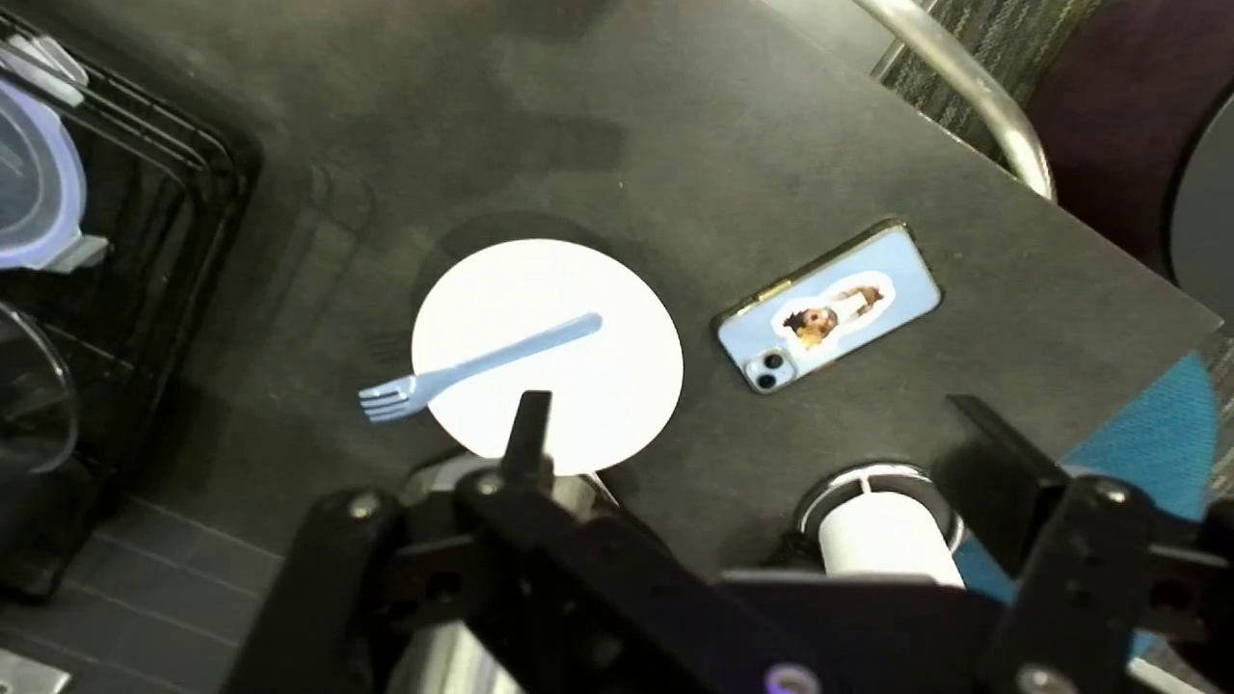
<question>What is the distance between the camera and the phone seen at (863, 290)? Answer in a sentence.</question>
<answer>Relative to the camera, the phone seen at (863, 290) sits at a depth of 20.3 inches.</answer>
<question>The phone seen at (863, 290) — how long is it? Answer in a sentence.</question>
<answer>Based on the photo, the length of the phone seen at (863, 290) is estimated at 6.1 inches.</answer>
